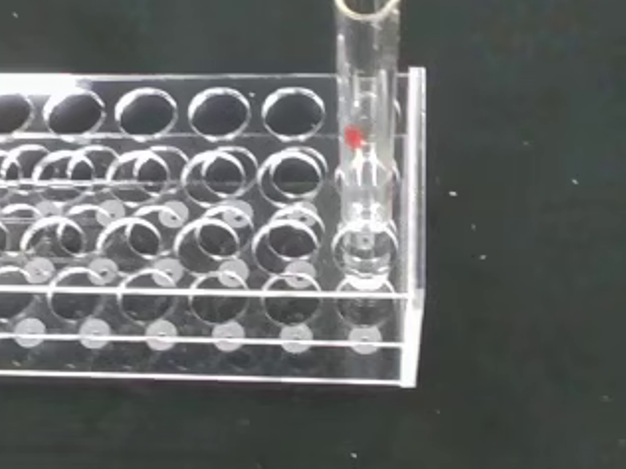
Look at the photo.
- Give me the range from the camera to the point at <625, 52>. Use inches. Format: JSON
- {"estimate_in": 19.0}
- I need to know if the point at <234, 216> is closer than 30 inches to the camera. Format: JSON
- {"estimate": true}
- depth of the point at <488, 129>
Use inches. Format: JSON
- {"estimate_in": 18.4}
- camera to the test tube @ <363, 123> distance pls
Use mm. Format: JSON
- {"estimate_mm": 345}
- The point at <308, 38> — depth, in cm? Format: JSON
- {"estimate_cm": 49.1}
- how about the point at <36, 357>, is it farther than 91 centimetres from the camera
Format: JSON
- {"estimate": false}
